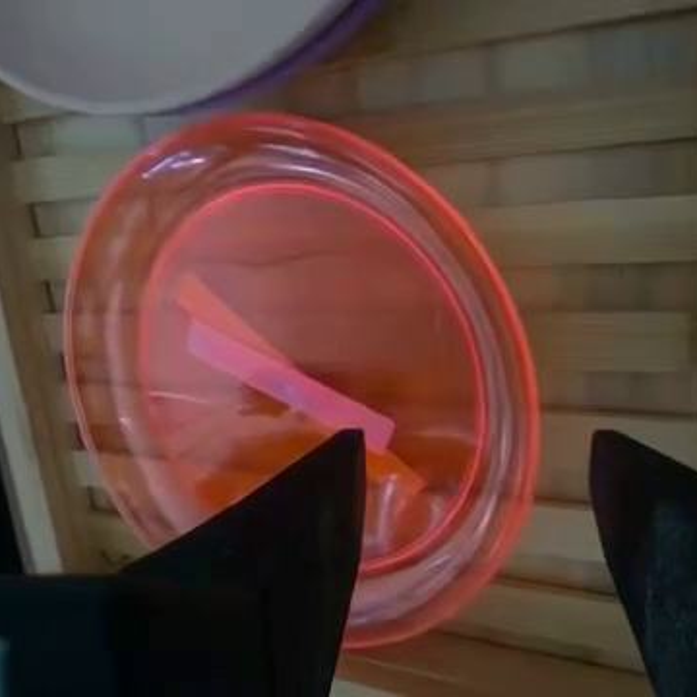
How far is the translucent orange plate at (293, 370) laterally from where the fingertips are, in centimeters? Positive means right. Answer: -5.1
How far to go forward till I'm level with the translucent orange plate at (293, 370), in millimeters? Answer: 75
